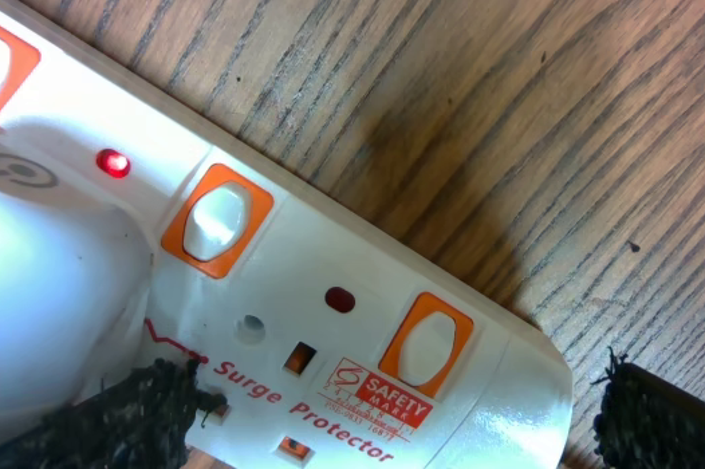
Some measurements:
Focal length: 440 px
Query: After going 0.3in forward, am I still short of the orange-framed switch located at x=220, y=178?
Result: yes
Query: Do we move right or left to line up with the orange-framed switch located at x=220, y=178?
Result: Left, judging by the image.
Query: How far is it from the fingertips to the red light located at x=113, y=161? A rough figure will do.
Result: roughly 0.08m
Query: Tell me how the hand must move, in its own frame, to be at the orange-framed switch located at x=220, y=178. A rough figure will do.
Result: Move the gripper 0.04m to the left, 0.04m up and 0.02m forward.
